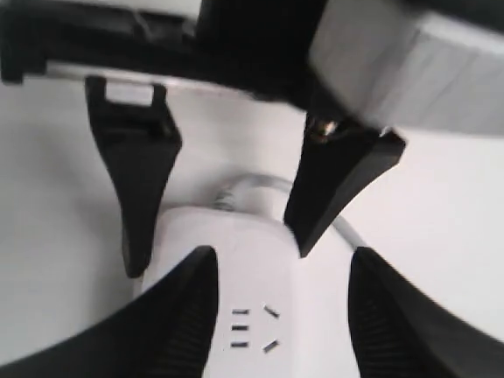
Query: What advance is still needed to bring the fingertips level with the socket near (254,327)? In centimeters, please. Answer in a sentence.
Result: For the fingertips to be even with the socket near (254,327), the arm must advance 5 cm.
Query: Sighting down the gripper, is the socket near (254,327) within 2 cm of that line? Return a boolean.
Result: False
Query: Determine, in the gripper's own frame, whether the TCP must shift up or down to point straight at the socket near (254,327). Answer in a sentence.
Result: For pointing at the socket near (254,327), the required vertical shift in the gripper frame is down.
